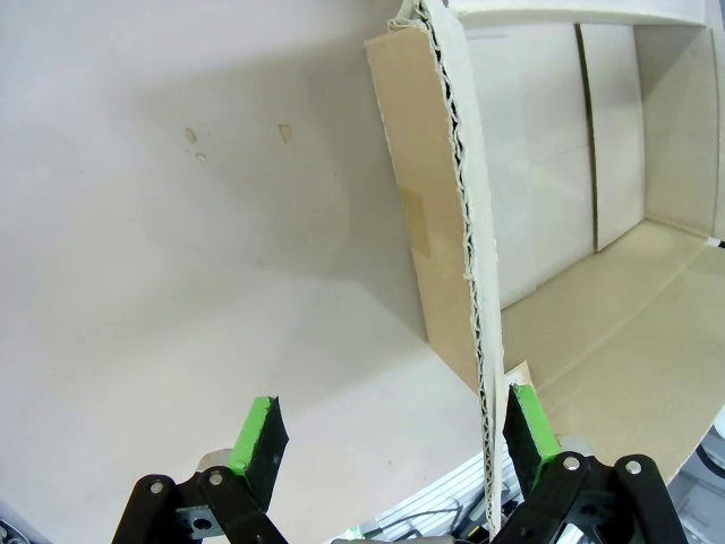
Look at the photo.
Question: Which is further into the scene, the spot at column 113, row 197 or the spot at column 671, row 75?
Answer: I'd go with the spot at column 671, row 75.

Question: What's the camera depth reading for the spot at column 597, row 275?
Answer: It's roughly 368 mm from the lens.

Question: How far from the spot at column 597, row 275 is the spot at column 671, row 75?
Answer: Close to 244 mm.

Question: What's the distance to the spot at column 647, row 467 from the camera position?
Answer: Depth: 79 mm.

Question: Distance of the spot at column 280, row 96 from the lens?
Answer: Maybe 232 mm.

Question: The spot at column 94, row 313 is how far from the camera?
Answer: About 228 mm.

